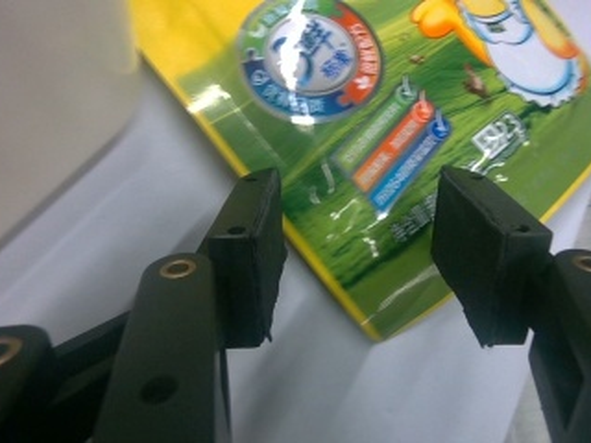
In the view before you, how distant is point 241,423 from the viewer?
99mm

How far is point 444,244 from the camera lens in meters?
0.10

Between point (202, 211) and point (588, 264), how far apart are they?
9.2 cm

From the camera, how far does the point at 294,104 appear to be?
11.0 centimetres

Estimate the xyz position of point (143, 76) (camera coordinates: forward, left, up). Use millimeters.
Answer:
(126, 46, 44)

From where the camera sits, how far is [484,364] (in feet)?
0.37

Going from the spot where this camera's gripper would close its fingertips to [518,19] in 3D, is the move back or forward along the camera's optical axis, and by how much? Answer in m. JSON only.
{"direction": "forward", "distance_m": 0.029}

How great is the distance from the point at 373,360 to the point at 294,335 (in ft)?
0.08

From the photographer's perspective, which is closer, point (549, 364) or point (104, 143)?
point (549, 364)

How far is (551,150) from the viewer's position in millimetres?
118

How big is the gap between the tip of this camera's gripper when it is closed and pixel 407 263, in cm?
2.1

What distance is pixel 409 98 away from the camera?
112mm

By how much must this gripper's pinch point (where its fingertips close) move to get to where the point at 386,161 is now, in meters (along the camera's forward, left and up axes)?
(-0.001, -0.009, 0.012)

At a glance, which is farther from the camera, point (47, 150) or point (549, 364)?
point (47, 150)

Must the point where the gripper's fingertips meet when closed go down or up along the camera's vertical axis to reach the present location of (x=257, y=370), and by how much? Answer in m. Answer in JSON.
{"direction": "down", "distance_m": 0.042}

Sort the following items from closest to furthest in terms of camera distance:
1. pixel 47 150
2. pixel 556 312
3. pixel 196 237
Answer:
pixel 556 312 < pixel 47 150 < pixel 196 237

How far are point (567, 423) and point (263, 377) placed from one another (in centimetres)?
6.8

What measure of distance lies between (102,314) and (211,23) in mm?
84

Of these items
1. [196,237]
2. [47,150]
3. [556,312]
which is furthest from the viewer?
[196,237]

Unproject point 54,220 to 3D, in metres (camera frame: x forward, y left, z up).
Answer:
(0.108, 0.061, 0.000)

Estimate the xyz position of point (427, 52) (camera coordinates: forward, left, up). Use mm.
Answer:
(119, -41, 52)

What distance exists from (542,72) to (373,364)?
0.11m

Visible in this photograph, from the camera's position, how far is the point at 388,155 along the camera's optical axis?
0.349ft

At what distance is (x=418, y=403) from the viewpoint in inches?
4.17

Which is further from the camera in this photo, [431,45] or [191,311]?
[431,45]

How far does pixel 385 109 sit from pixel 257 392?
0.269ft

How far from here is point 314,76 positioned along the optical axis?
112mm
